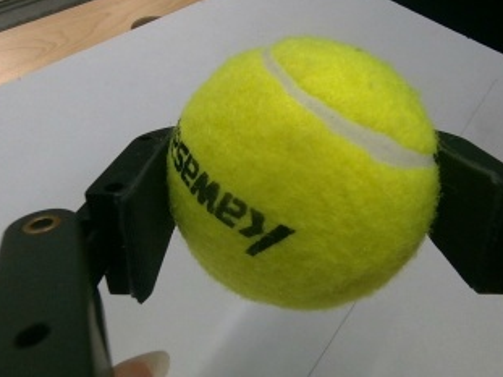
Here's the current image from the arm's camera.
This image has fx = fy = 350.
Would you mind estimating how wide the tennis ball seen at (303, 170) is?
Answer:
roughly 2.6 inches
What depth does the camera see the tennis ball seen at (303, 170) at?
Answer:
roughly 2.8 inches
